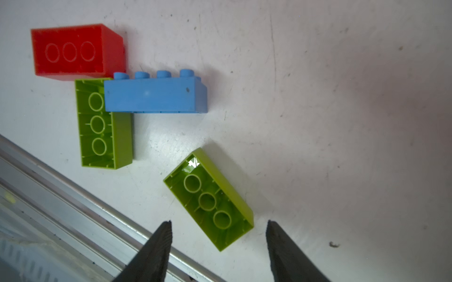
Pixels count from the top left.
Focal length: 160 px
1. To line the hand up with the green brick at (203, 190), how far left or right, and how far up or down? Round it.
1 centimetre left, 1 centimetre up
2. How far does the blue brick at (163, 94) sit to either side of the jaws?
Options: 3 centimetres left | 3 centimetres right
3 centimetres left
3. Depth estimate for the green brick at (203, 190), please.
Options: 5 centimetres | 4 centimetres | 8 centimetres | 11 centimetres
11 centimetres
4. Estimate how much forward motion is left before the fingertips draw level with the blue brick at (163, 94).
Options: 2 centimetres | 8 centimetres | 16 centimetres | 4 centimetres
4 centimetres
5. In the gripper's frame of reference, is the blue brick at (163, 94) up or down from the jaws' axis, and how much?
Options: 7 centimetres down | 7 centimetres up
7 centimetres up
